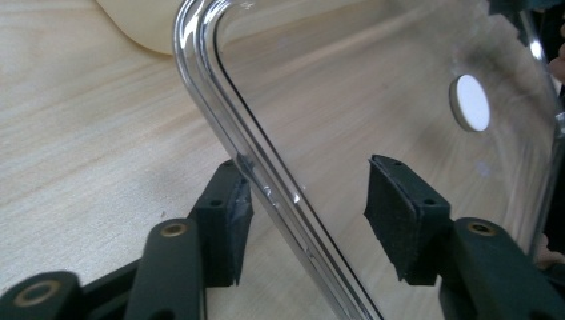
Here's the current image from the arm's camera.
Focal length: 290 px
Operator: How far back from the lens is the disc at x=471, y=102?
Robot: 25.5 cm
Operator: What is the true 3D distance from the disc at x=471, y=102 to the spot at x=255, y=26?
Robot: 20.3 cm
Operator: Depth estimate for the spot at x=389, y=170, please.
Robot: 9.0 cm
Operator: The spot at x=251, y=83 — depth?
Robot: 15.7 cm
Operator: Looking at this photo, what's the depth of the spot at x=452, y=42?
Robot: 31.2 cm
